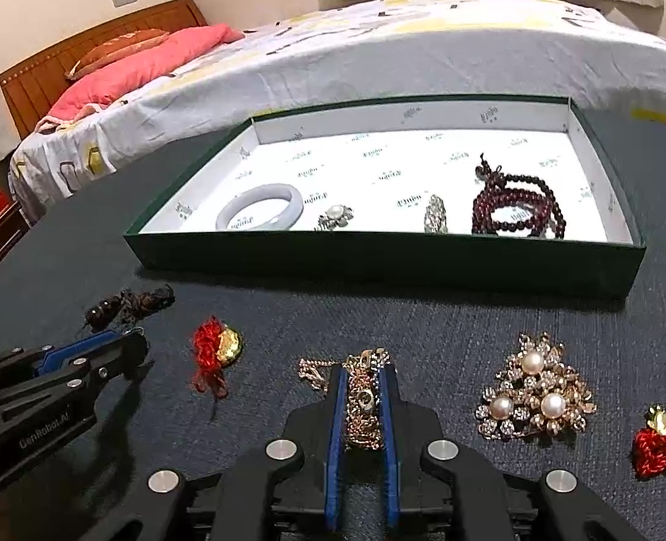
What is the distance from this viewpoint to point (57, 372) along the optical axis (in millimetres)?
129

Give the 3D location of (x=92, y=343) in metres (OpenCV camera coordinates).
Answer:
(-0.139, 0.040, 0.184)

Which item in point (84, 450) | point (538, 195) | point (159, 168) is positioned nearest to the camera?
point (84, 450)

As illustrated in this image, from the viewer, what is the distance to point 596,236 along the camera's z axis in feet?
0.603

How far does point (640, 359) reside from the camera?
126 millimetres

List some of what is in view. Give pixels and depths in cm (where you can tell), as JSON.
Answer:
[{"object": "bunched gold chain ornament", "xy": [364, 416]}, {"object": "pearl brooch", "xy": [537, 400], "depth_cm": 12.0}, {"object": "gold charm", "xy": [660, 440], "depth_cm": 8.9}, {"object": "pale bangle", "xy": [260, 206]}, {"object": "green box", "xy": [382, 261], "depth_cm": 18.8}]

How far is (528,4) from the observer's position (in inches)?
33.29

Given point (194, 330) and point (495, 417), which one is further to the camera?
point (194, 330)

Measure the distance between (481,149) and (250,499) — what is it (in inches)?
11.75

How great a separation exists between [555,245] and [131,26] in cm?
216.4

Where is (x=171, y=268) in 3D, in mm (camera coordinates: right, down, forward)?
(-119, -2, 263)

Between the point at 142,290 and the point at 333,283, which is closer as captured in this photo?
the point at 333,283

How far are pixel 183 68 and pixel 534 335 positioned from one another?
1.325m

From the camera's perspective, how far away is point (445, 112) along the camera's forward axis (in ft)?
1.043

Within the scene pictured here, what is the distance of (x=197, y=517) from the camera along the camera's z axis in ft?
0.199

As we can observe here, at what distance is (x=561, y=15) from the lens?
0.588m

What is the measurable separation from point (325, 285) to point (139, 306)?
13.1 centimetres

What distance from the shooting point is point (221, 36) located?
139.5 cm
